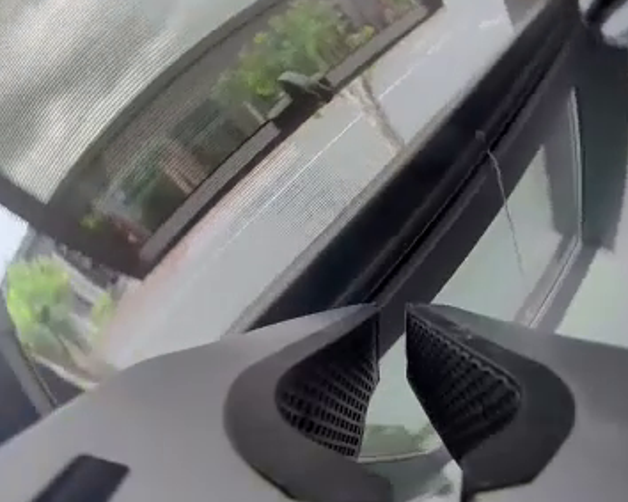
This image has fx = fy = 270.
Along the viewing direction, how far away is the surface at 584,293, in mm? The range from the camera to the surface at 584,293 is 613 mm.
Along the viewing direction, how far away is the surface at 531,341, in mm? The range from the camera to the surface at 531,341 is 61 mm.
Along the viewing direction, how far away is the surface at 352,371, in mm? The range from the camera to the surface at 352,371 is 98 mm.
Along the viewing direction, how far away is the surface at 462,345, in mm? The range from the camera to the surface at 462,345 is 72 mm.
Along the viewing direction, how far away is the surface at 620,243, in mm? The range from the camera to the surface at 620,243 is 502 mm.
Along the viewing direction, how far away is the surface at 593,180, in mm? The range from the camera to the surface at 593,180 is 450 mm.
